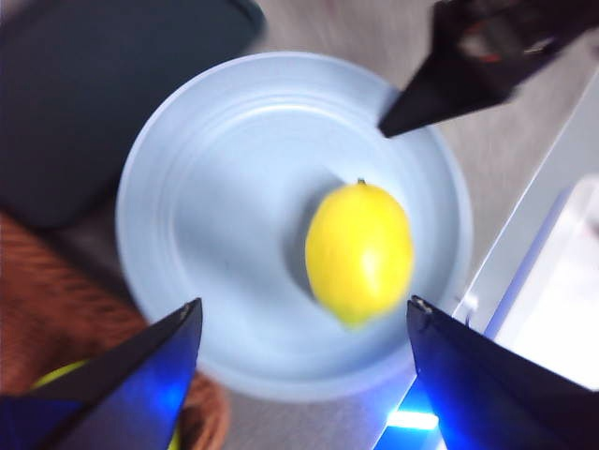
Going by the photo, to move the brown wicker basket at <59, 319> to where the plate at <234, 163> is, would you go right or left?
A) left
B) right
B
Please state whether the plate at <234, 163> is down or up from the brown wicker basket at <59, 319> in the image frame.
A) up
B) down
A
